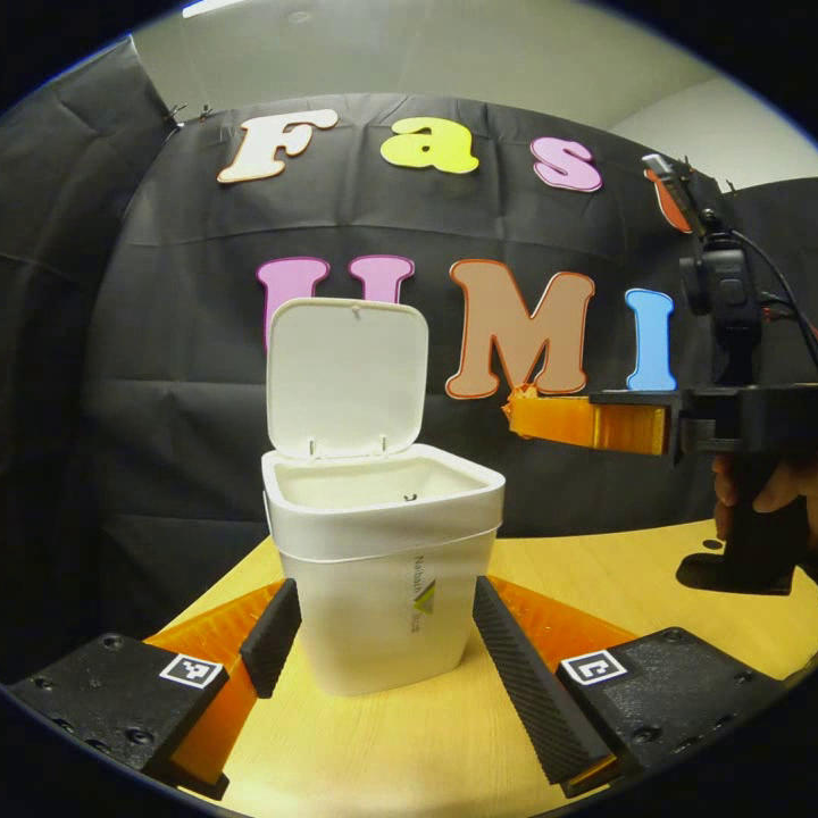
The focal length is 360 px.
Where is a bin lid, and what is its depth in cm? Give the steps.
Location: (345, 342)
Edges: (266, 378), (426, 378)
Apparent span = 426 − 266 = 160 px
Actual span ≈ 18.7 cm
Depth = focal length × actual span / apparent span = 360 × 18.7 / 160 = 42.1 cm
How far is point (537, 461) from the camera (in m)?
0.702
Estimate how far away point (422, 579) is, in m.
0.251
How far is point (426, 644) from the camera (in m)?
0.275
